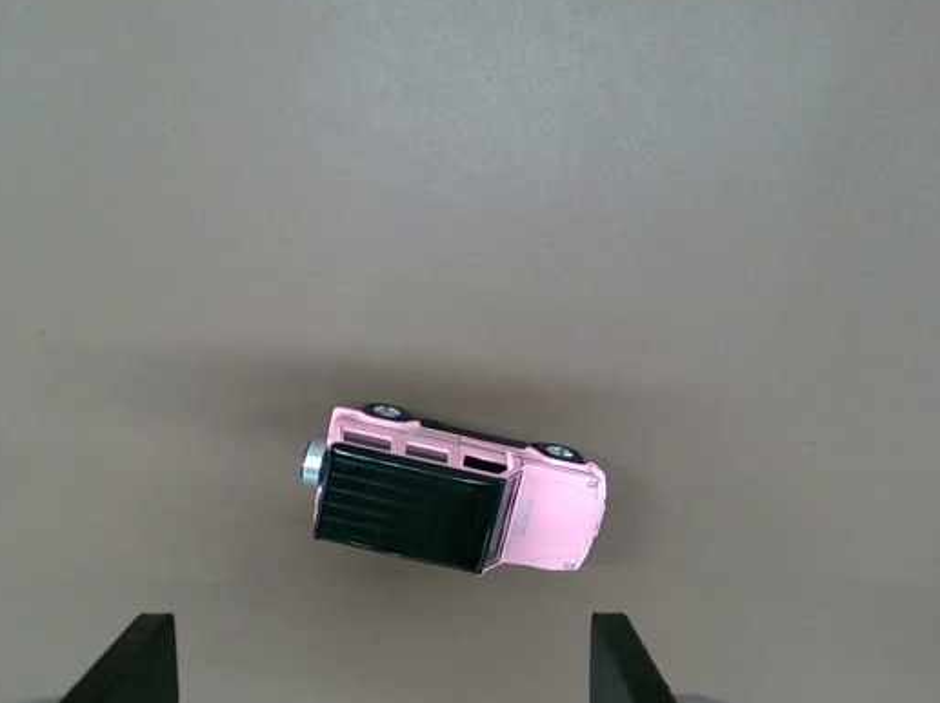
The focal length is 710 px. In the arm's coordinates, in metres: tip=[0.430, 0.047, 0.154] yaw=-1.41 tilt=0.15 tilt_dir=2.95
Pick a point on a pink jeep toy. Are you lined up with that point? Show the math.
Pink jeep toy: at (417, 489)
Where the gripper would land: (418, 451)
Gap right in the picture ~ 0.000 m
Gap up in the picture ~ -0.012 m
Picture right, in the arm's axes = (cos(yaw), sin(yaw)) = (cos(-1.41), sin(-1.41)) = (0.160, -0.987)
Picture up, in the arm's axes = (-sin(yaw), cos(yaw)) = (0.987, 0.160)
Move = gap right * picture right + gap up * picture up = 0.000 * (0.160, -0.987) + (-0.012) * (0.987, 0.160) = (-0.012, -0.002) m
Goal = tip + move = (0.430, 0.047) + (-0.012, -0.002) = (0.418, 0.045) m
Distance to move = sqrt((-0.012)**2 + (-0.002)**2) = 0.012 m
Lined up (within 0.02 m)? 0.012 < 0.02, so yes
